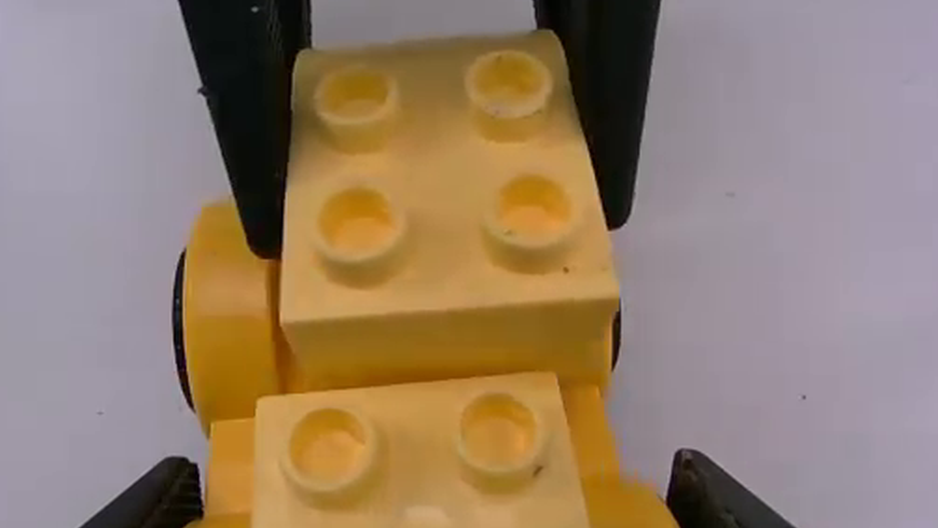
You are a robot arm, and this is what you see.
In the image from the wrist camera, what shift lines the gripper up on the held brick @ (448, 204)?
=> Right by 0.1 inches, up by 1.6 inches.
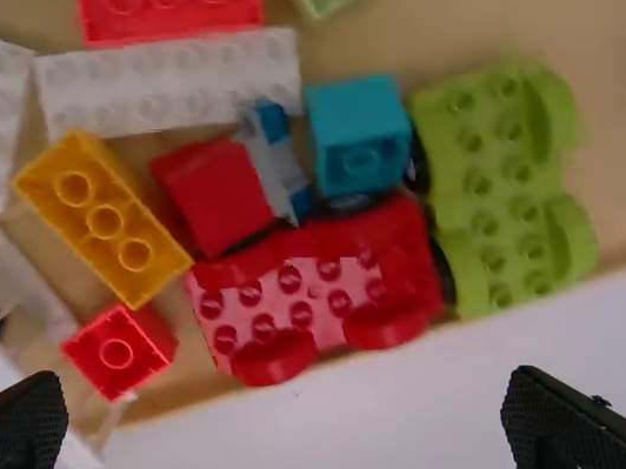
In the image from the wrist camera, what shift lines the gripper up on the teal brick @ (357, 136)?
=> Right by 1.0 inches, up by 1.2 inches.
